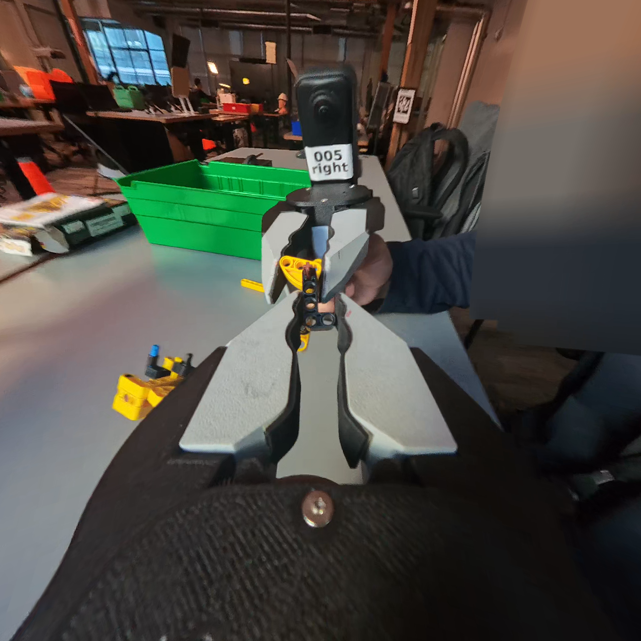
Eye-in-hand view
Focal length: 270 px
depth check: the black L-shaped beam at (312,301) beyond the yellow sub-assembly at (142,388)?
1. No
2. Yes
1.
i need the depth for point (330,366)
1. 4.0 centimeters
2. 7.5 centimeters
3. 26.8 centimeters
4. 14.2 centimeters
3.
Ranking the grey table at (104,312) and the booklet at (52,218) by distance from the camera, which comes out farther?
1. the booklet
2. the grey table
1.
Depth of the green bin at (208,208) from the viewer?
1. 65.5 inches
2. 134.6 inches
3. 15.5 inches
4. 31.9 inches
3.
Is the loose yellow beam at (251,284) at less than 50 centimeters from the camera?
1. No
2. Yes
2.
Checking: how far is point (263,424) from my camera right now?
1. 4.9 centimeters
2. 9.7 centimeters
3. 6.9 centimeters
3.
